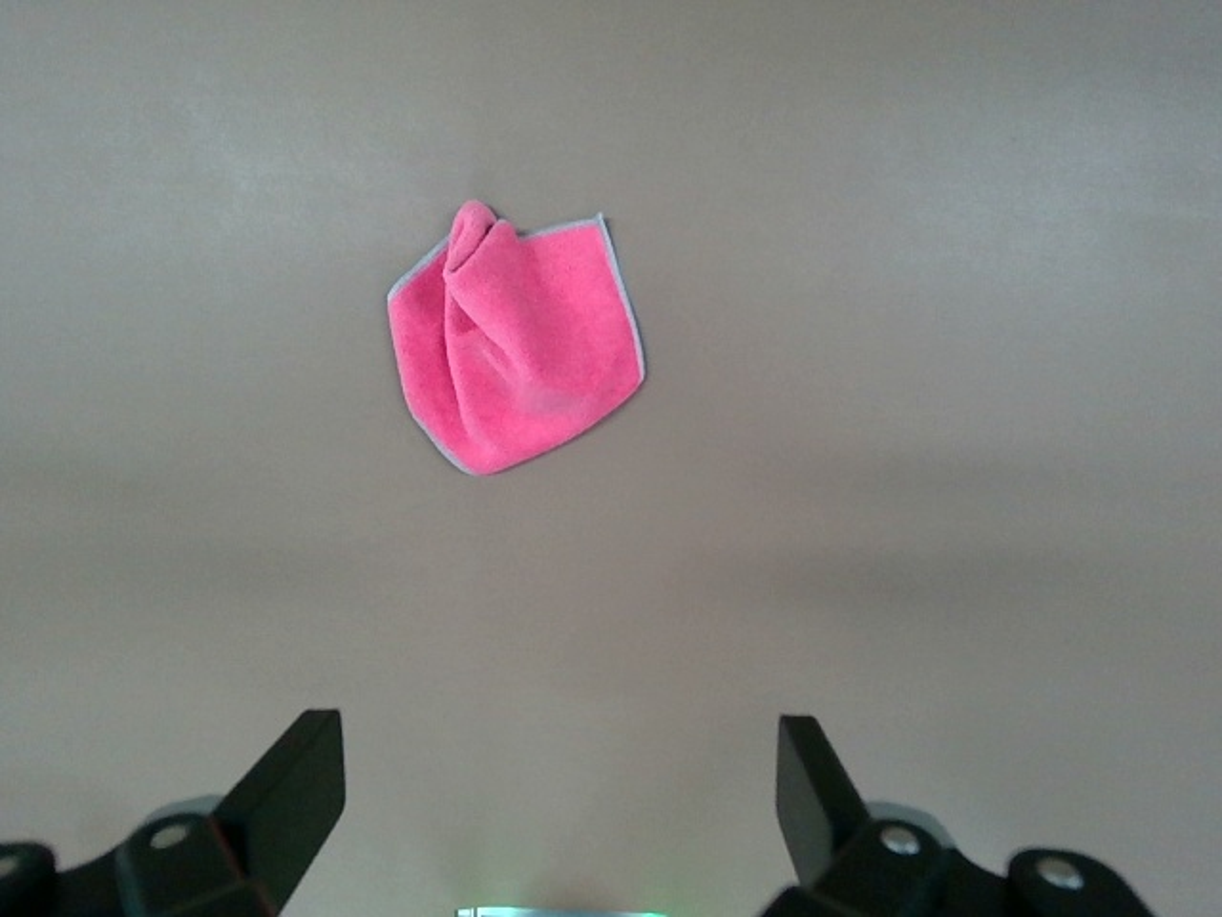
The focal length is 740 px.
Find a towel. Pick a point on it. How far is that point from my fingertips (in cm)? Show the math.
Where the fingertips would meet: at (567, 730), depth ≈ 16.4 cm
Towel: at (516, 335), depth ≈ 50.3 cm
Forward = object depth − fingertip depth = 50.3 − 16.4 = 33.9 cm
Right of the fingertips ≈ -5.7 cm
Down from the fingertips ≈ -14.6 cm
Distance = √(forward² + right² + down²) = √(33.9² + (-5.7)² + (-14.6)²) = 37.3 cm
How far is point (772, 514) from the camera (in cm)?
58.8
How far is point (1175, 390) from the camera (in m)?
0.57
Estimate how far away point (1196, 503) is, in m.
0.59
